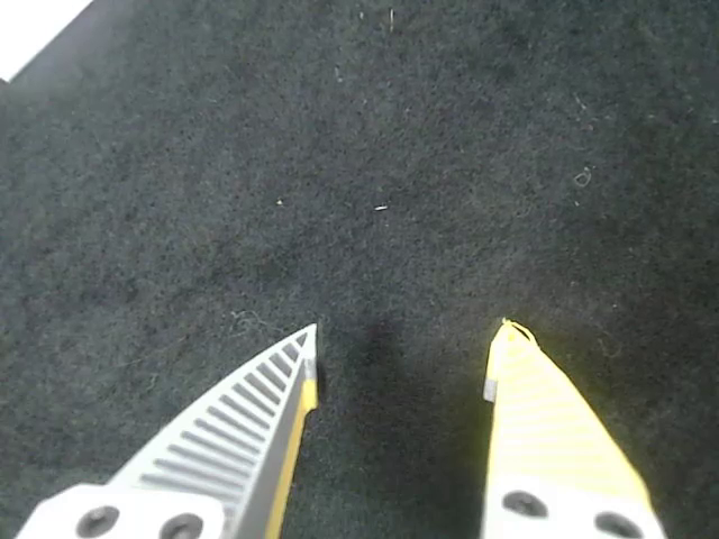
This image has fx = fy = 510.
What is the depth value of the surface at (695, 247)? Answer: about 0.138 m
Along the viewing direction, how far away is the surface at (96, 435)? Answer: about 0.144 m
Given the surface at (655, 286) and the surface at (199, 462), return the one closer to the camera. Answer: the surface at (199, 462)
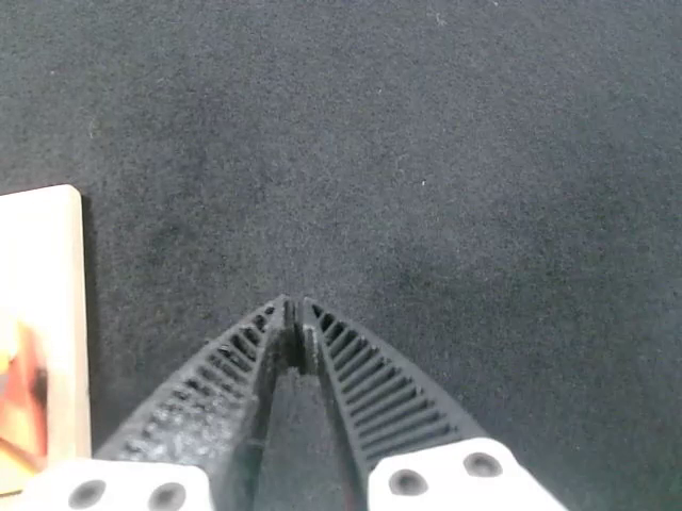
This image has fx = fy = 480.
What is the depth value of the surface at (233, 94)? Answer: about 0.212 m
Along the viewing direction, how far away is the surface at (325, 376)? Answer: about 0.110 m
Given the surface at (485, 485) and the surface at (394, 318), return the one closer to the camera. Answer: the surface at (485, 485)
